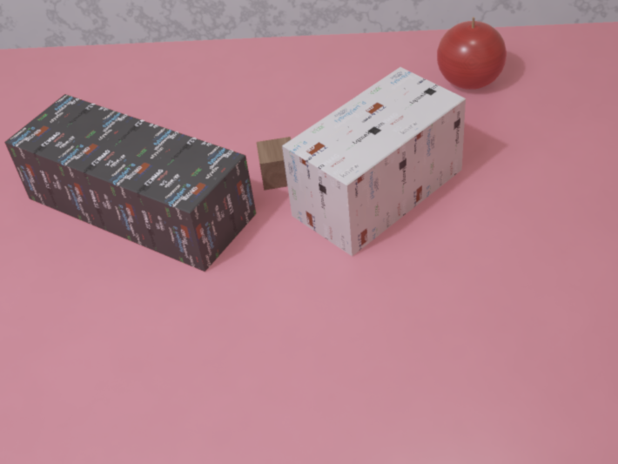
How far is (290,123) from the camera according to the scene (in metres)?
0.797

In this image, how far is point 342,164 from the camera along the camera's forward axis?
63.1 cm

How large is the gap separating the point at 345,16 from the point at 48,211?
0.671m

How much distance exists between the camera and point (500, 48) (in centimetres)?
77.6

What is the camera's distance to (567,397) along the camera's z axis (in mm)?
562

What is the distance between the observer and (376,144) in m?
0.645

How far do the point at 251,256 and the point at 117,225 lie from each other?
115mm

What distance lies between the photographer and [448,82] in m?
0.822

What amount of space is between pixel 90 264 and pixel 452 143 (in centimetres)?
31.1

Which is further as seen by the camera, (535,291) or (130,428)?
(535,291)

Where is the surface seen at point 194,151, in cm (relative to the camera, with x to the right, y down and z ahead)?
(-9.1, -6.3, 67.4)

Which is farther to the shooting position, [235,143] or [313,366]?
[235,143]

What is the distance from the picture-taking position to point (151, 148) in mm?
682

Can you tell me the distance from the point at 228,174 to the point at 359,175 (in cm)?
10.4

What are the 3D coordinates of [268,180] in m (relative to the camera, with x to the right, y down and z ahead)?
(-0.035, -0.044, 0.727)

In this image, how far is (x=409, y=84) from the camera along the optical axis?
2.279 ft

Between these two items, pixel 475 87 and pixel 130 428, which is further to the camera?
pixel 475 87
